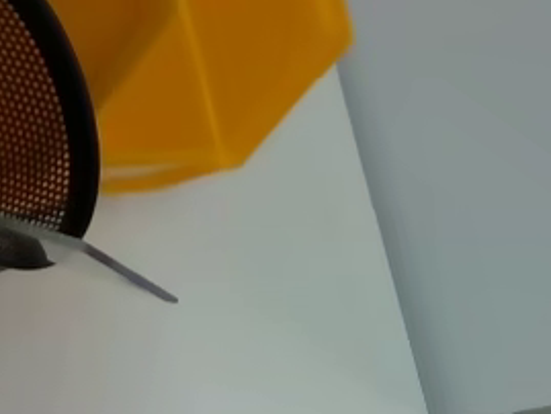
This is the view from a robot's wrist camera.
Question: Give me the range from the camera to the flat grey strip at (99,259). (Unit: centimetres)
Answer: It's roughly 47.6cm from the lens.

Question: Figure out whether point (164,138) or point (87,156) is nearer the camera.
Answer: It looks like point (87,156) is nearer.

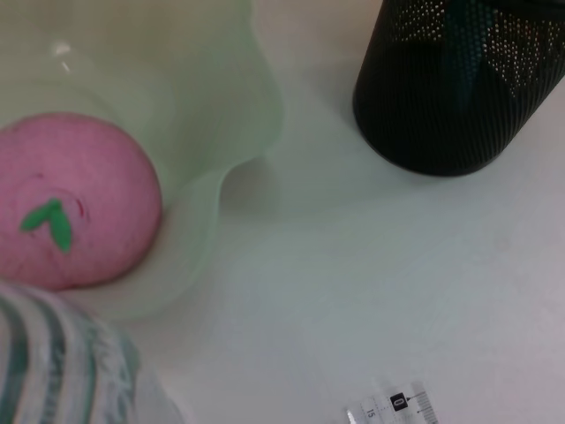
Question: Give me the range from the camera to the pen holder at (459,79). (Unit: centimetres)
Answer: It's roughly 20.4cm from the lens.

Question: Figure out whether point (538,225) or point (350,49) is nearer the camera.
Answer: It looks like point (538,225) is nearer.

